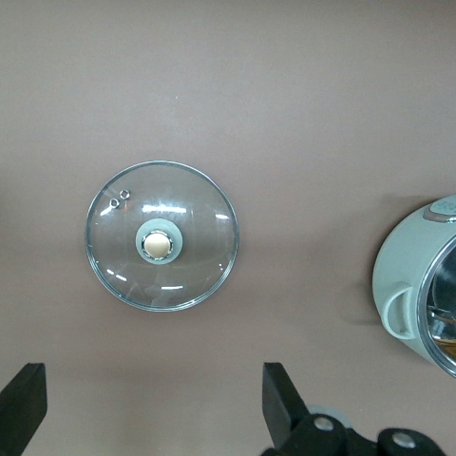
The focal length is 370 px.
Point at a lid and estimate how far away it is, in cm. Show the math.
Location: (161, 237)
Opposite edges: (108, 183), (215, 289)
Span in pixels = √((215 − 108)² + (289 − 183)²) = 151 px
True span ≈ 23.8 cm
Depth = focal length × true span ÷ span in pixels = 370 × 23.8 ÷ 151 = 58.3 cm
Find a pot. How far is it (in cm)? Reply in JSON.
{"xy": [432, 299], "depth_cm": 49.7}
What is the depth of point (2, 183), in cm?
57.2
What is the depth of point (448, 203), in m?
0.51
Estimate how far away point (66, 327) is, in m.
0.61
